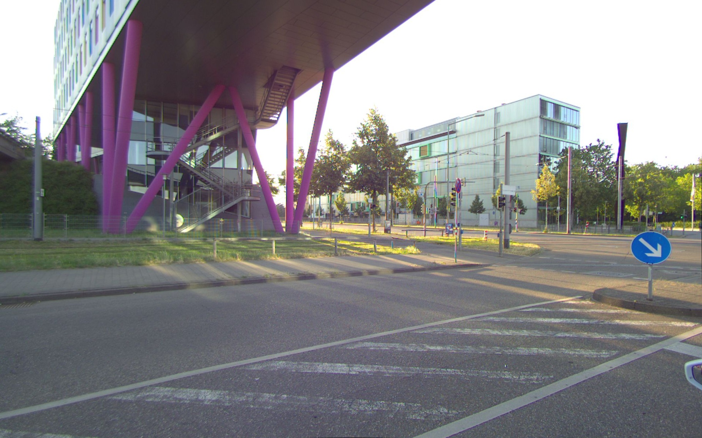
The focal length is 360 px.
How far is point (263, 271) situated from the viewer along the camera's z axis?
9.86 meters

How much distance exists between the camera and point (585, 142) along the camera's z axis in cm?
6973

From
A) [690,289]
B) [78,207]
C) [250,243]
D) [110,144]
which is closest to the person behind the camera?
[690,289]

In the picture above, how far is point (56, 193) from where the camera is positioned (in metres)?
28.8

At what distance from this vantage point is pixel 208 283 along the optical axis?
8.75 m

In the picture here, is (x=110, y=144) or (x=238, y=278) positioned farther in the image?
(x=110, y=144)

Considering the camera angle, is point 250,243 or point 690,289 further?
point 250,243

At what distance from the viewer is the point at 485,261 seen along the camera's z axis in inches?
584

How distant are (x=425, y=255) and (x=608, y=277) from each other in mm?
6645

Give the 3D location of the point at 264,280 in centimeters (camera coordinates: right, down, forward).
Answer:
(-232, 147, 934)

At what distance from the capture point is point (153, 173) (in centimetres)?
2715

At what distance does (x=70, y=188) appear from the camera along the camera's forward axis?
97.2ft

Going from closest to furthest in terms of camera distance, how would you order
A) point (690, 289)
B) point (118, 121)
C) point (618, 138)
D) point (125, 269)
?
point (690, 289), point (125, 269), point (118, 121), point (618, 138)

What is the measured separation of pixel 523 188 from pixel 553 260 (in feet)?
221

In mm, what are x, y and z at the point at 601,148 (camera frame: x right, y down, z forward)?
(46108, -13146, 67003)

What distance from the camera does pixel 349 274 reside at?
415 inches

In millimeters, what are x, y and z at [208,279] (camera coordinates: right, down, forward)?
(-3582, 1366, 8858)

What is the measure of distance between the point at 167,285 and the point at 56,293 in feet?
6.49

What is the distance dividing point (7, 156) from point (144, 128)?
11326 mm

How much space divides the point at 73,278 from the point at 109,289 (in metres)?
1.45

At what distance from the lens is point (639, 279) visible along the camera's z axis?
886 cm

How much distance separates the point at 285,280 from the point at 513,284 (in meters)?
5.78

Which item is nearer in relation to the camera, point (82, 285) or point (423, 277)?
point (82, 285)
